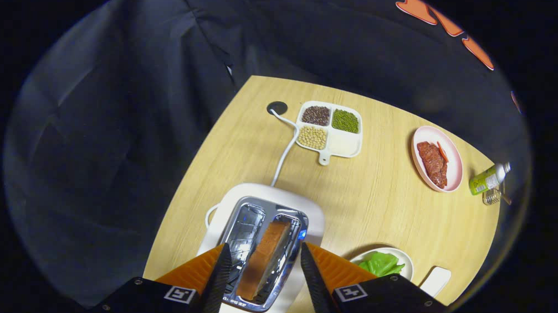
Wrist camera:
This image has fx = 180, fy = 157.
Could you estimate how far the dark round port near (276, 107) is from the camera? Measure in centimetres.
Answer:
It's about 48.3 centimeters away.
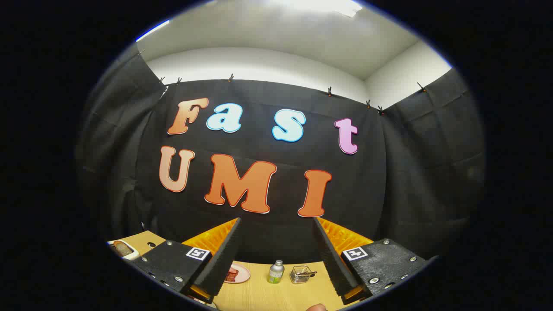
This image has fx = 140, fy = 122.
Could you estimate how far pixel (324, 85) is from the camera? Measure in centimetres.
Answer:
It's about 149.2 centimeters away.
